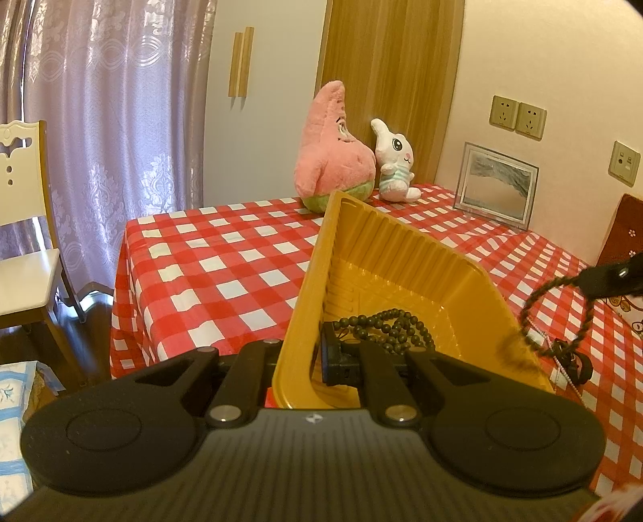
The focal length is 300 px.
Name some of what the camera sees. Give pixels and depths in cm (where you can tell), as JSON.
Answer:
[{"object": "braided cord bracelet", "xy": [559, 317]}, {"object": "dark bead necklace", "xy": [386, 325]}, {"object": "black watch", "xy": [573, 361]}, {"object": "checked tablecloth", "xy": [225, 256], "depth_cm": 37.0}, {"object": "yellow tray", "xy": [386, 256], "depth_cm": 33.0}]

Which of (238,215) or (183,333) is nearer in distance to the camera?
(183,333)

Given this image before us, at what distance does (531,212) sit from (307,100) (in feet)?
1.992

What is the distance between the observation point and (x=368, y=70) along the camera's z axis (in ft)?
1.824

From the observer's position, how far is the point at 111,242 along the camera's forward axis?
44.81 inches

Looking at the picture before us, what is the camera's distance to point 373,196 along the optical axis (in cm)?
67.0

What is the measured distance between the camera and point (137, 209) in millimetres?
1181

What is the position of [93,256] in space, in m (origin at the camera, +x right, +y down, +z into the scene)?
(-1.030, 0.010, 1.127)

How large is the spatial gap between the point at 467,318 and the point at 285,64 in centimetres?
63.4

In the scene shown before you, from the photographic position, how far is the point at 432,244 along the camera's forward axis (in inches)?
12.77

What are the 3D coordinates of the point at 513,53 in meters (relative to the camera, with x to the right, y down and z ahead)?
(0.563, -0.567, 0.556)

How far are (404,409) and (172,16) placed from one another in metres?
1.374

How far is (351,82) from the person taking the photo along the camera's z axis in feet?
1.805

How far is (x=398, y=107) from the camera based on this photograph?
659 mm

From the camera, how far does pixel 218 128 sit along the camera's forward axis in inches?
39.04

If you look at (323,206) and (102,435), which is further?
(323,206)

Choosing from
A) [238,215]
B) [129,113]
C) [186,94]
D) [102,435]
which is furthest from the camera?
[186,94]

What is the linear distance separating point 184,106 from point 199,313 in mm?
1163
